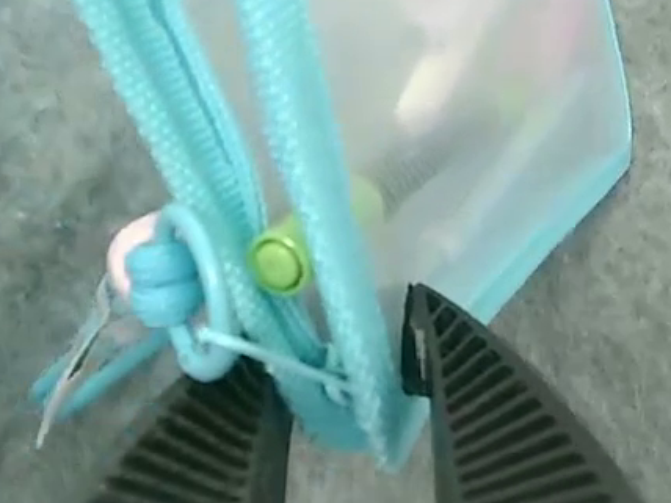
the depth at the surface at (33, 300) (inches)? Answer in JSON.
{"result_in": 8.8}

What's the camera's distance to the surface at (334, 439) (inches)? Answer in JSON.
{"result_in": 5.3}

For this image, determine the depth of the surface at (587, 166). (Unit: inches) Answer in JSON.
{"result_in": 9.4}

